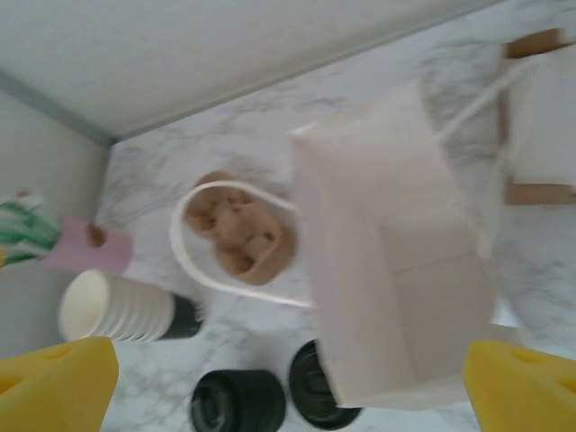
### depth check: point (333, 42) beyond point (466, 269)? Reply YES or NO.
YES.

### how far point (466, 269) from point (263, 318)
302 millimeters.

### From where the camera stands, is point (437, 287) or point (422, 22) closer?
Point (437, 287).

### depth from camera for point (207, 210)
619 millimeters.

